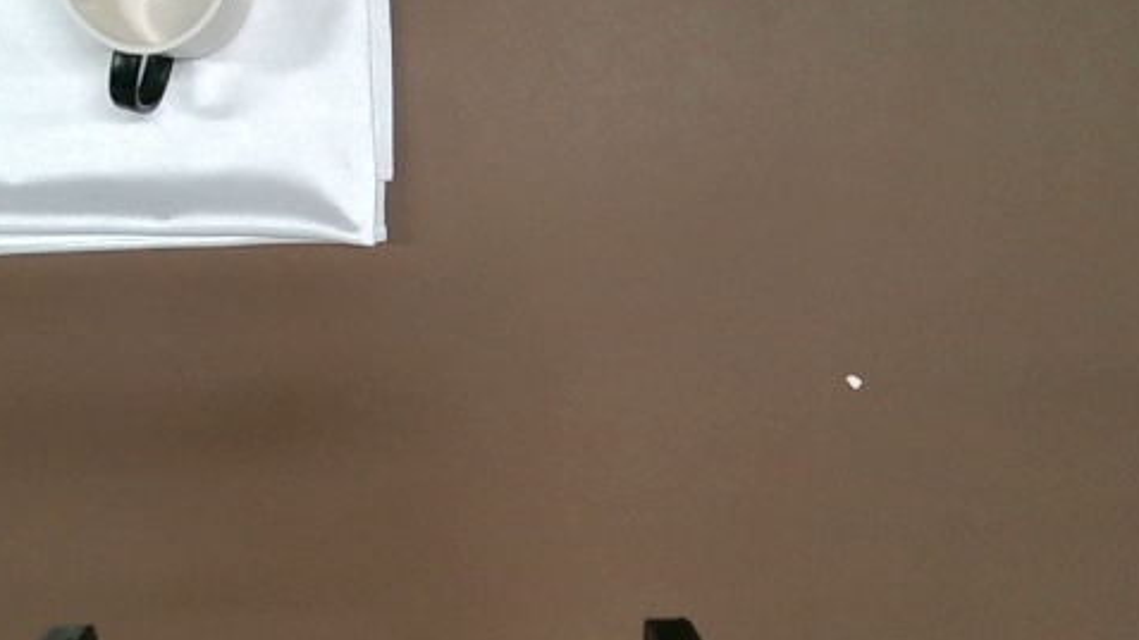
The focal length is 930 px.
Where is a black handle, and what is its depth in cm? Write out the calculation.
Position in the image: (139, 80)
Endpoints: (109, 82), (167, 85)
Span in the image = sqrt((167 - 109)^2 + (85 - 82)^2) = 58 px
True span ≈ 3.3 cm
Distance = focal length * true span / span in the image = 930 * 3.3 / 58 = 52.9 cm
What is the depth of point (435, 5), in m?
0.568
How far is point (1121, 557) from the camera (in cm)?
61.9
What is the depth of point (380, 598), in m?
0.630
